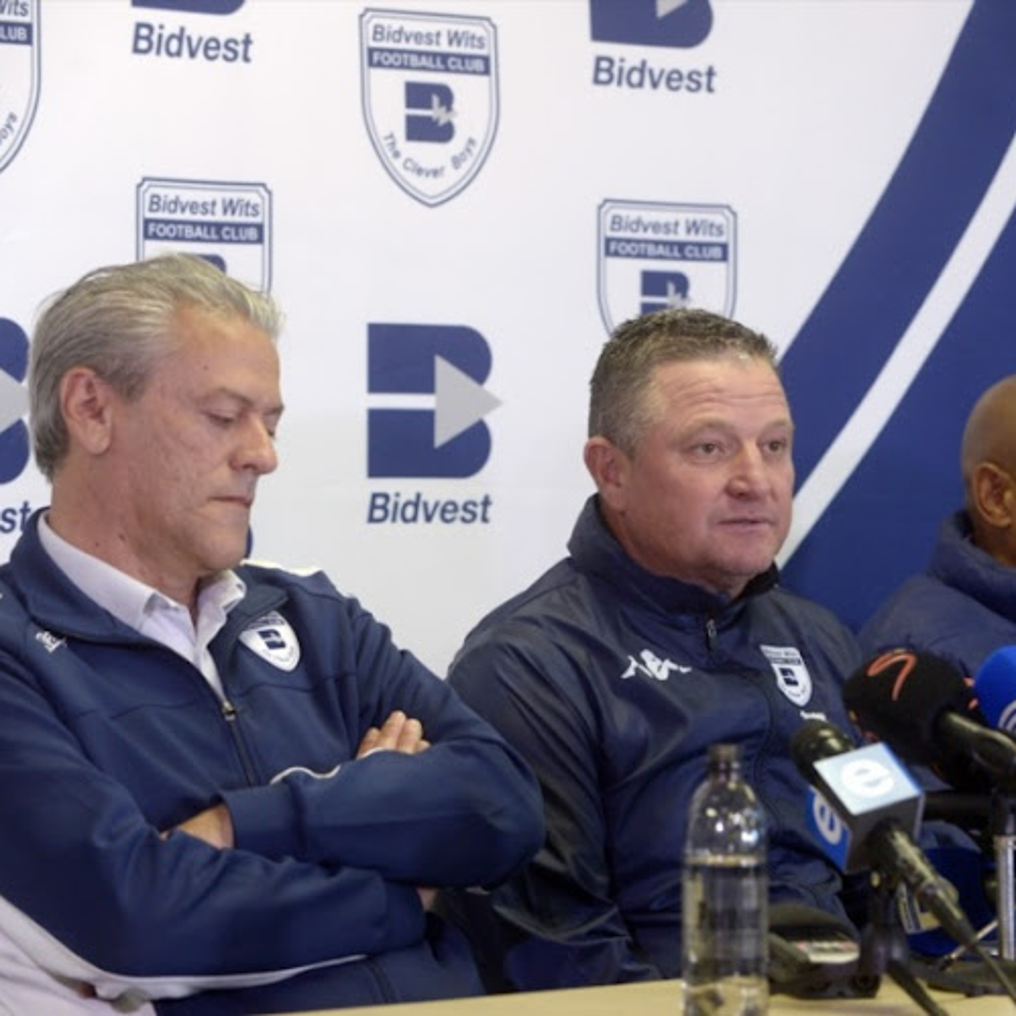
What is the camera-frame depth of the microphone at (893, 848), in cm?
409.0
